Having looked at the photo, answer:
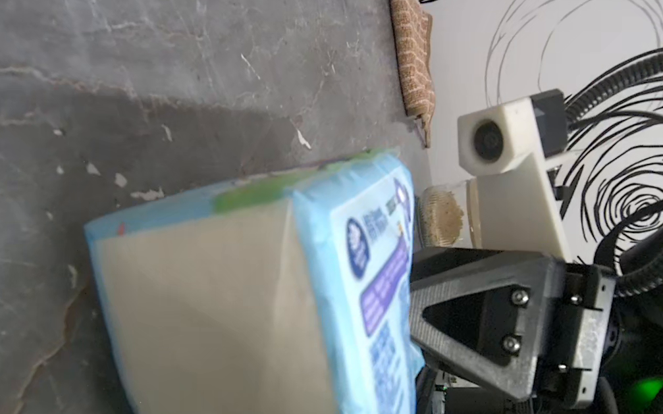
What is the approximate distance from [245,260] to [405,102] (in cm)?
46.0

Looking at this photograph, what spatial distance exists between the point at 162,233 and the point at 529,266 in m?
0.18

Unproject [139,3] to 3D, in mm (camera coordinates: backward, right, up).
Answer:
(-143, -60, 58)

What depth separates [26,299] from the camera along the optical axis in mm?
87

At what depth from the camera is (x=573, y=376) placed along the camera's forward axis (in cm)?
21.4

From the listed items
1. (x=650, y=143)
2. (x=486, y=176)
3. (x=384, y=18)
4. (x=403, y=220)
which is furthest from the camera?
(x=650, y=143)

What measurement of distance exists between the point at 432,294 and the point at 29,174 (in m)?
0.16

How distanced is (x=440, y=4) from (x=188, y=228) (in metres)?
0.65

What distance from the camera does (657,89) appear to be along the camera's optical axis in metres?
0.59

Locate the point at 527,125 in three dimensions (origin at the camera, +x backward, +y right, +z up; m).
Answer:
(-0.242, 0.095, 0.035)

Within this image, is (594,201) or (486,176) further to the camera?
(594,201)

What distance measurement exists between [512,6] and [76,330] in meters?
0.66

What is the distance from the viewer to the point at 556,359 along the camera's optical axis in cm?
21.8

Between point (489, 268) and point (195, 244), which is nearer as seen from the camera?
point (195, 244)

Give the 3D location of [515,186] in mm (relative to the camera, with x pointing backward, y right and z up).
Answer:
(-255, 97, 7)

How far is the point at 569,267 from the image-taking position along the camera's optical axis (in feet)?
0.76

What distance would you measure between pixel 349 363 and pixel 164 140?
0.311 ft

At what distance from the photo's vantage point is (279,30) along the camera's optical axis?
9.43 inches

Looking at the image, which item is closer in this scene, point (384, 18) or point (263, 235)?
point (263, 235)

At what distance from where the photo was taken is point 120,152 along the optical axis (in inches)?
4.79

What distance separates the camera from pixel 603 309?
0.711 feet

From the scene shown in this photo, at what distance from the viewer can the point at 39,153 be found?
0.10 metres

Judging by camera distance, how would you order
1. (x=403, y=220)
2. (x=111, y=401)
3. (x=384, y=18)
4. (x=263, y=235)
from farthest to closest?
1. (x=384, y=18)
2. (x=403, y=220)
3. (x=111, y=401)
4. (x=263, y=235)
